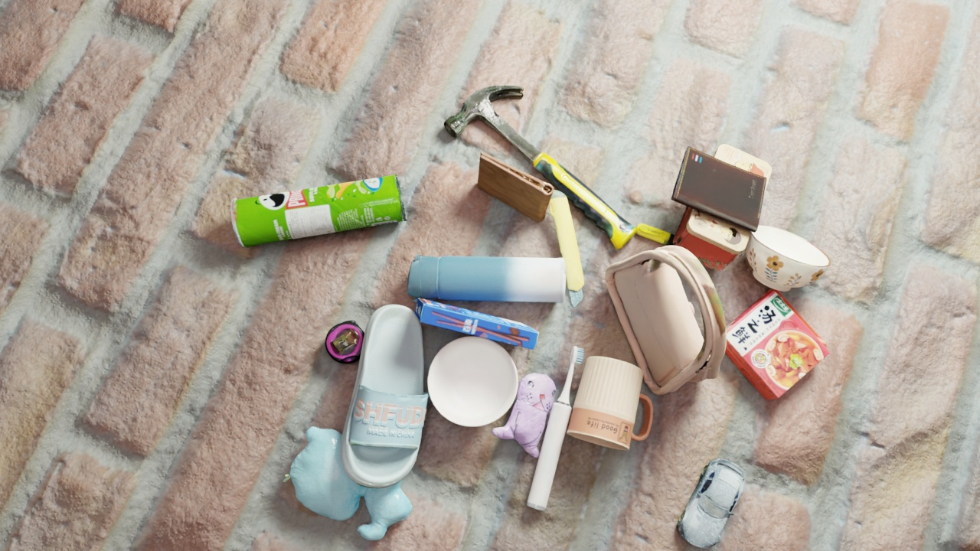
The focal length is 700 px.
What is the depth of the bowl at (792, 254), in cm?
99.1
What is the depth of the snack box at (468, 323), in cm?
93.9
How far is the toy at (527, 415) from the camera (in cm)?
94.7
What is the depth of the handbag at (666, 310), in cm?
89.1
